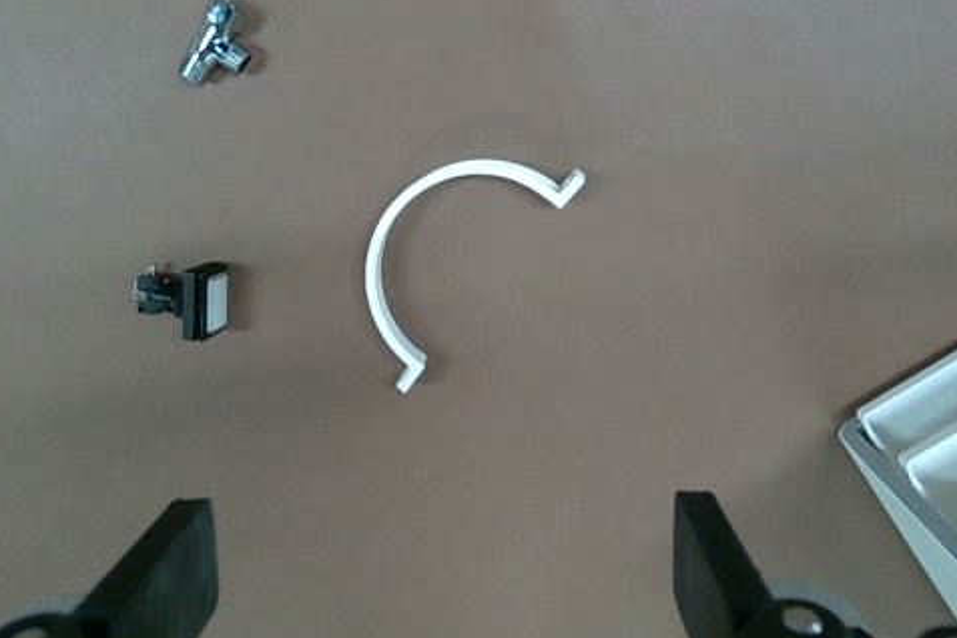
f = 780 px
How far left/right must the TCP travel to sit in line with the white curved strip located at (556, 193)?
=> Right 4.9cm
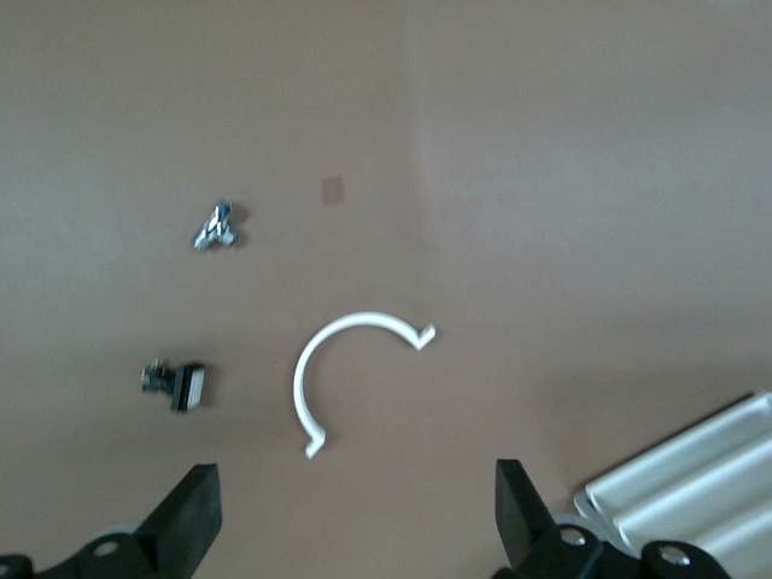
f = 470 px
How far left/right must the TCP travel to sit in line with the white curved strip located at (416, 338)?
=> Right 3.9cm
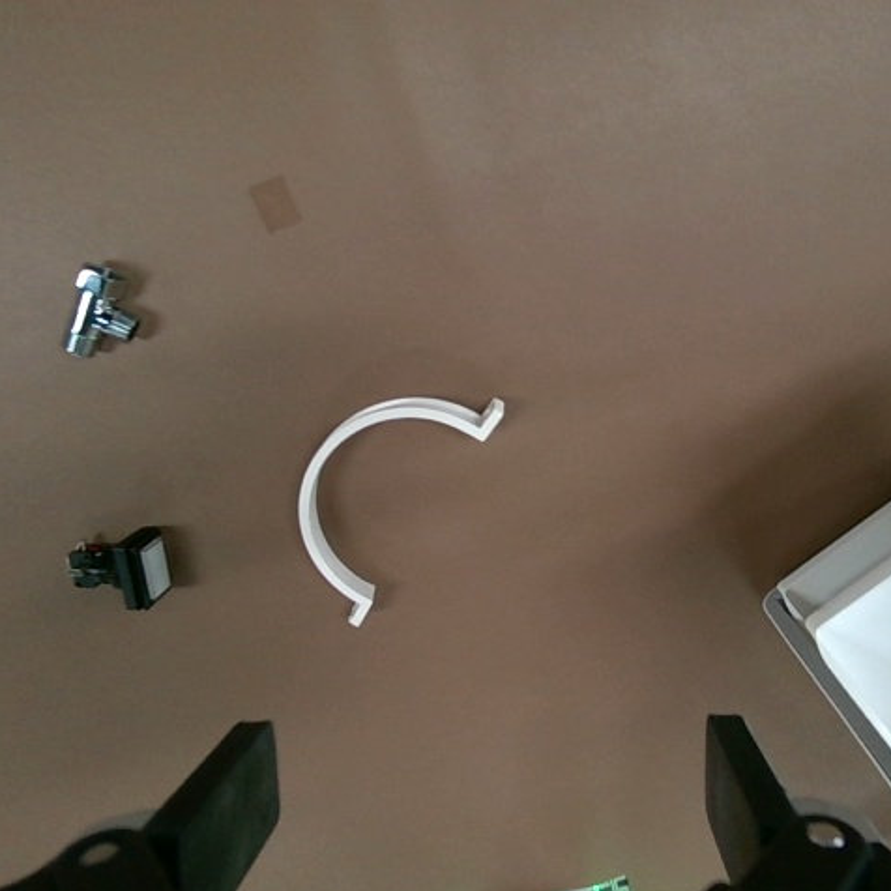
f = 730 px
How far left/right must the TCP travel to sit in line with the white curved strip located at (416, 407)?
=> Left 7.5cm
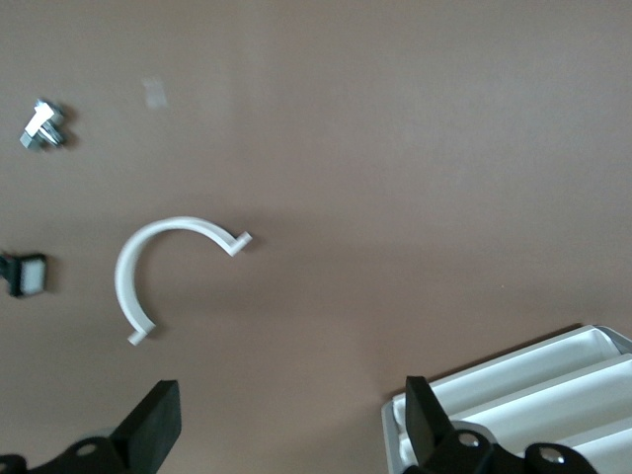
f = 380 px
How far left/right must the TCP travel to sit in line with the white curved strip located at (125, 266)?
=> Left 21.9cm
